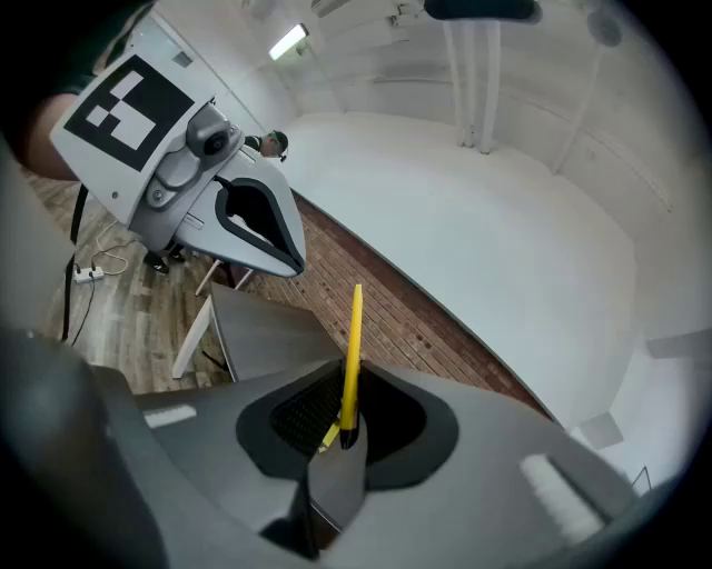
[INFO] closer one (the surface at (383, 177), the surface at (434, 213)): surface at (434, 213)
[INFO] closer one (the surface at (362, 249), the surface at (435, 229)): surface at (435, 229)
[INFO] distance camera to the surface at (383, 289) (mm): 1160
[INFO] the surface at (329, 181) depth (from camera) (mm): 1585
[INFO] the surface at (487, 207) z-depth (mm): 901
